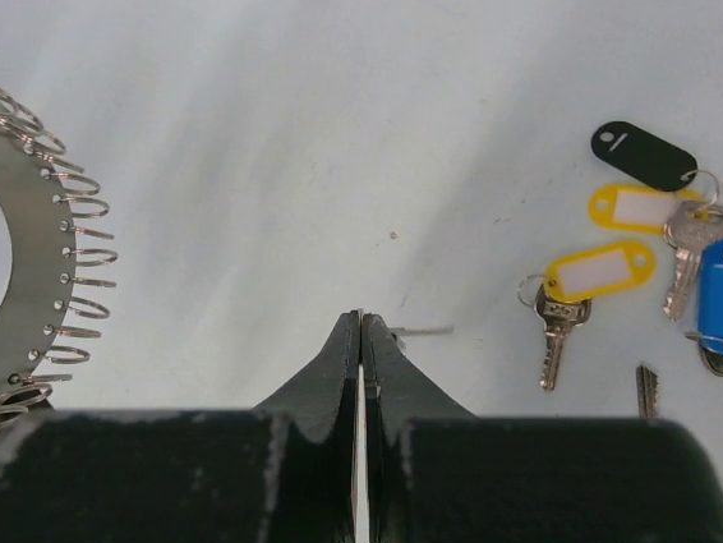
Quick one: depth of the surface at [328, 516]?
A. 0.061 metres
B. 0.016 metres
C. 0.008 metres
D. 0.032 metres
A

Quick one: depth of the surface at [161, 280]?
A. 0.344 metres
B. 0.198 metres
A

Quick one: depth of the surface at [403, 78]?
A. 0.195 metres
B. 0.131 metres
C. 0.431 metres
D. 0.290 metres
D

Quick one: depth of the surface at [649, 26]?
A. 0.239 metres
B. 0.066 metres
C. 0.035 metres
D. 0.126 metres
A

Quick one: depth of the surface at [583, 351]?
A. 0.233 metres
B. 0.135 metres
A

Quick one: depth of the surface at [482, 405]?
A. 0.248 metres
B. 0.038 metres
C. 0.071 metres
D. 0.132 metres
A

